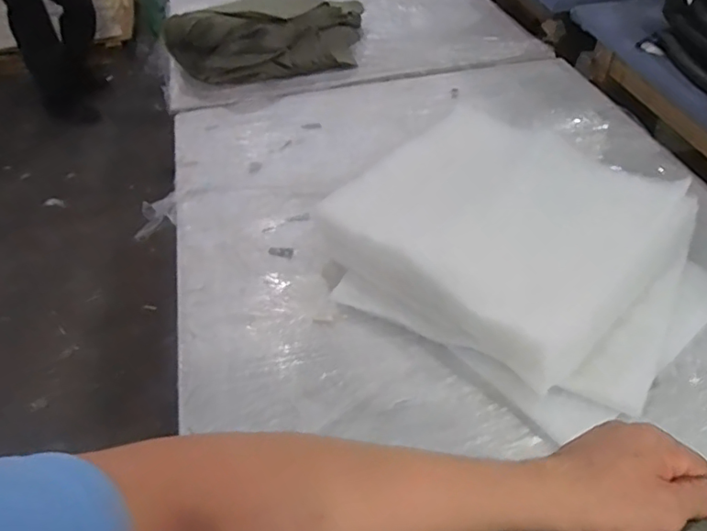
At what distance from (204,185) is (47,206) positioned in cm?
133.4

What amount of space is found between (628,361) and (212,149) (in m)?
1.045

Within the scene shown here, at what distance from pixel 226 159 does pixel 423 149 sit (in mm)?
525

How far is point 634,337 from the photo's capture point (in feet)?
2.770

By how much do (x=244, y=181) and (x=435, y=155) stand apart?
1.574 ft

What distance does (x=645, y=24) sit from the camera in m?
1.423

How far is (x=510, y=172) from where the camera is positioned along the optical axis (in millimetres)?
989

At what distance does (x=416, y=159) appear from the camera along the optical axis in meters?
1.032

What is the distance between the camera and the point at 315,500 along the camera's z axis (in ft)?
1.032

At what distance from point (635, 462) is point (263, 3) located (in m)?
1.500

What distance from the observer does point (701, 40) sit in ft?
3.858

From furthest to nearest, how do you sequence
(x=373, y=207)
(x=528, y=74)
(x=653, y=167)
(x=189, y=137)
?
(x=528, y=74)
(x=189, y=137)
(x=653, y=167)
(x=373, y=207)

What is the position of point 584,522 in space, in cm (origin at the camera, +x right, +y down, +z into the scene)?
(14.4, 15.9, 33.4)

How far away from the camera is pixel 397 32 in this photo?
1.798 meters

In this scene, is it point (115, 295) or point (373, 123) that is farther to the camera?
point (115, 295)

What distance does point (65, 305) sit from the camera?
71.22 inches

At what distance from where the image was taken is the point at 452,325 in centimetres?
86.6

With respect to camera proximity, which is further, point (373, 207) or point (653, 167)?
point (653, 167)

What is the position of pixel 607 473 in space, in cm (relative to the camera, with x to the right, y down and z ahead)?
(16.2, 13.2, 34.0)

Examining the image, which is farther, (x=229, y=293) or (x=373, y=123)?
(x=373, y=123)

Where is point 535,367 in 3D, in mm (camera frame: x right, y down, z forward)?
(270, 150, 786)

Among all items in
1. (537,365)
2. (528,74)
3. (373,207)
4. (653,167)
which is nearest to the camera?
(537,365)

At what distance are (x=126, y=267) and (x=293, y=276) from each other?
108.9 centimetres
